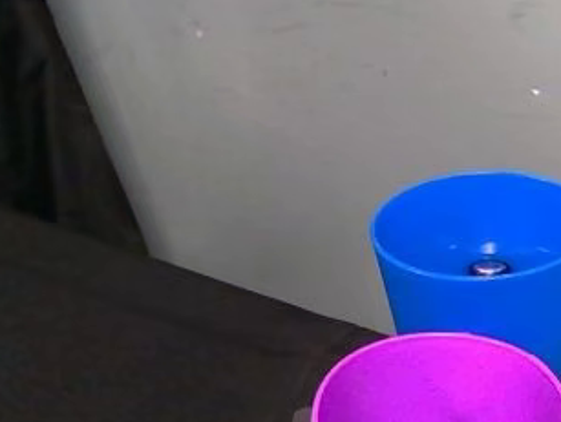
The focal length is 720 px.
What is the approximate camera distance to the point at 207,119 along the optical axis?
0.928m

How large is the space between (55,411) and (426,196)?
1.002ft

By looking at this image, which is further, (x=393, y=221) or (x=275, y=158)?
(x=275, y=158)

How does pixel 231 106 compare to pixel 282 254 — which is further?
pixel 282 254

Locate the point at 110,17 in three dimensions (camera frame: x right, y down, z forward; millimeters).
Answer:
(-212, -247, 949)

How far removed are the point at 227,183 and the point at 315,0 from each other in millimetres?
321

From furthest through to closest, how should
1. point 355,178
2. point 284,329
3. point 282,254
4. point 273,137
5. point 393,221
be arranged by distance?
point 282,254
point 273,137
point 355,178
point 284,329
point 393,221

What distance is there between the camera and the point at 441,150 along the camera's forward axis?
71.7 cm

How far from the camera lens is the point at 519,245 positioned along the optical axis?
222mm

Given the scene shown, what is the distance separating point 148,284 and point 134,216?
54.4 centimetres

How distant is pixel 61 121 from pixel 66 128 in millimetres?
11

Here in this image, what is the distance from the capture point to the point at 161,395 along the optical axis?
0.430 metres

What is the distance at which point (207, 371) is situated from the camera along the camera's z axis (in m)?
0.438

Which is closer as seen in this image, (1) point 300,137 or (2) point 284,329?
(2) point 284,329

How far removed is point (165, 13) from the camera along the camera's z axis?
34.58 inches

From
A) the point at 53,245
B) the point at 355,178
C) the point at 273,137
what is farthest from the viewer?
the point at 273,137

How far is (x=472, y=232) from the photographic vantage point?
8.80 inches

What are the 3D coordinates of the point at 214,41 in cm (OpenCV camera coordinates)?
(-7.4, -19.7, 84.9)

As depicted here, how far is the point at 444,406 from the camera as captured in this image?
0.154 metres

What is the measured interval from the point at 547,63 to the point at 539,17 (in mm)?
41

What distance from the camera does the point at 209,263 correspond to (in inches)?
43.40

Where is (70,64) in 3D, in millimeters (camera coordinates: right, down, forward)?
(-259, -184, 944)

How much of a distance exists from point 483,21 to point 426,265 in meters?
0.460
